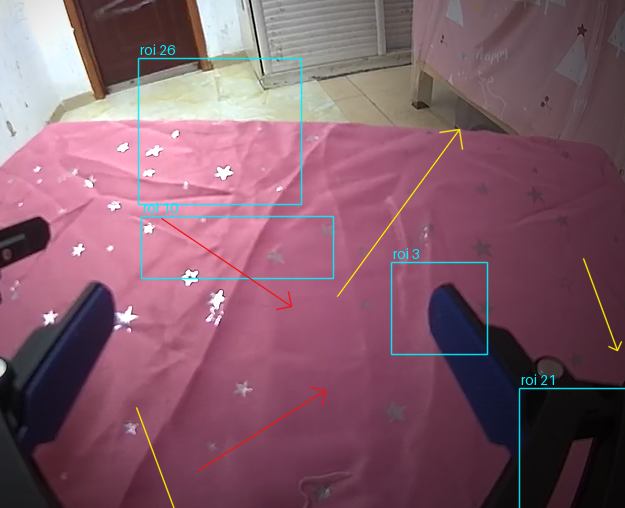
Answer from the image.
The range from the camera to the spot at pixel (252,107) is 195 centimetres.
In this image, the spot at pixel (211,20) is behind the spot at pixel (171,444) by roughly 206 centimetres.
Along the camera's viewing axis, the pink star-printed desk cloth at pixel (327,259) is 21 centimetres out.
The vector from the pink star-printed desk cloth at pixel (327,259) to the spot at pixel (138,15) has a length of 271 centimetres.
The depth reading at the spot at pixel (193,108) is 202 centimetres.
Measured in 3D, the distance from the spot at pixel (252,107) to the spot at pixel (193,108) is 38 centimetres.
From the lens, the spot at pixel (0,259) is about 14 centimetres away.
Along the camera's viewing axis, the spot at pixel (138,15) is 205 centimetres out.
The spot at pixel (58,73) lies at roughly 211 centimetres from the camera.
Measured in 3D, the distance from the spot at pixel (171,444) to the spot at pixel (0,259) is 11 centimetres.
